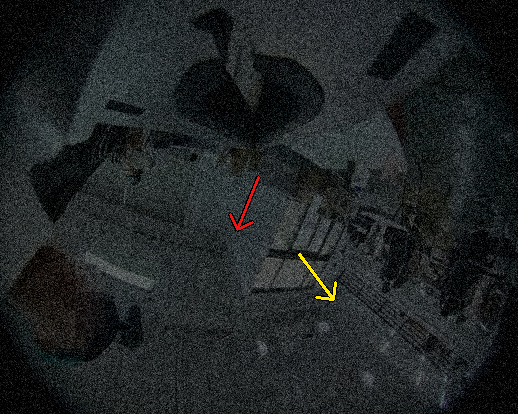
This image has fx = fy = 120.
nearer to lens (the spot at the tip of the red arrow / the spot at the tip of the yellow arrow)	the spot at the tip of the red arrow
